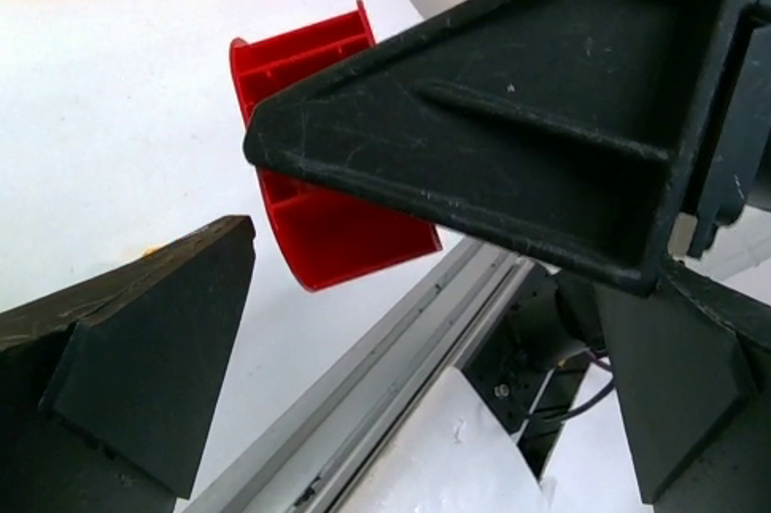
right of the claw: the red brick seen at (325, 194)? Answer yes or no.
no
